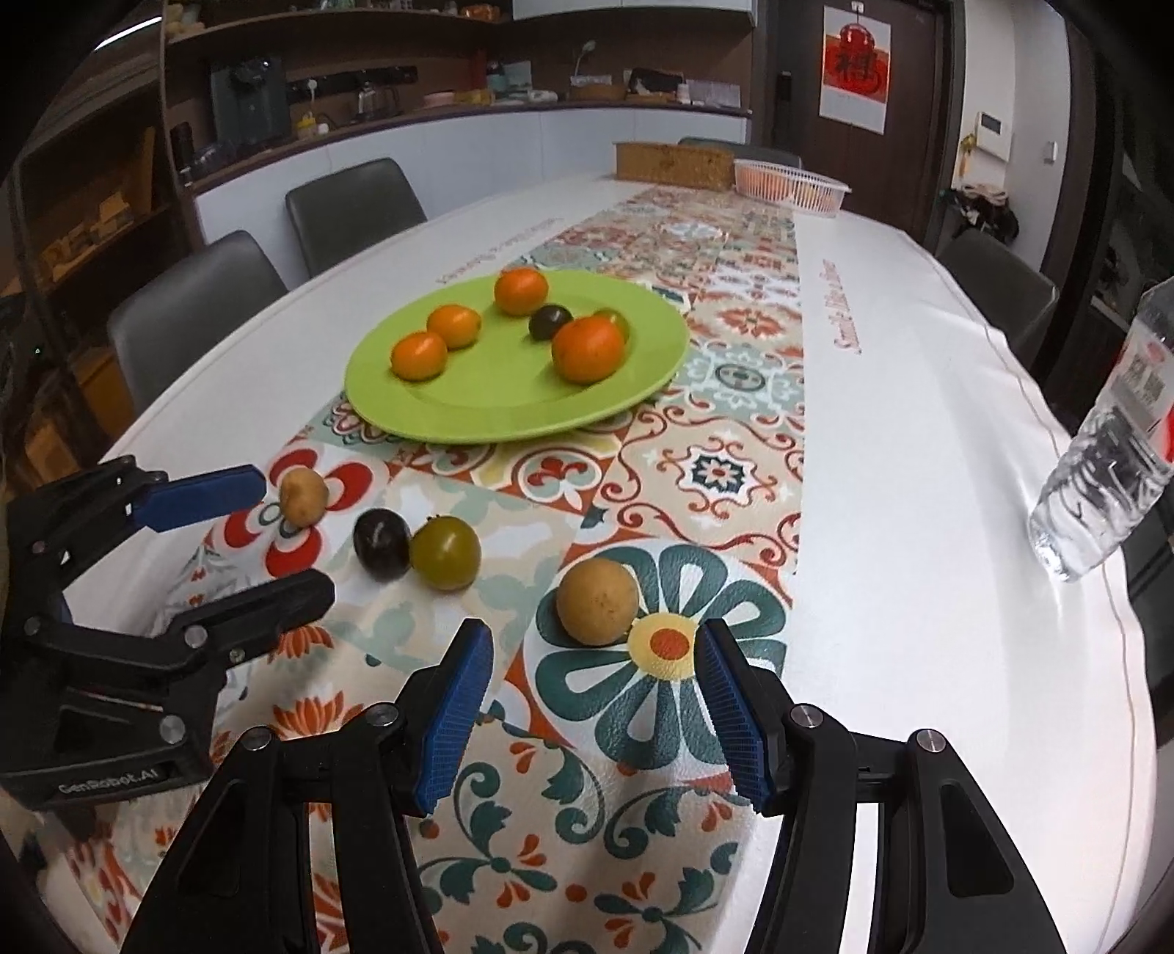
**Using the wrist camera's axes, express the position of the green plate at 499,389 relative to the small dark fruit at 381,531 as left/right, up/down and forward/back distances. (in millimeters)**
Right by 28 millimetres / up by 77 millimetres / forward by 89 millimetres

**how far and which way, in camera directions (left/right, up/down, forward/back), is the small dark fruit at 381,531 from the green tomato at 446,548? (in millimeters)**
Left by 29 millimetres / up by 5 millimetres / forward by 4 millimetres

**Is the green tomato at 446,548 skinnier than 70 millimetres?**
Yes

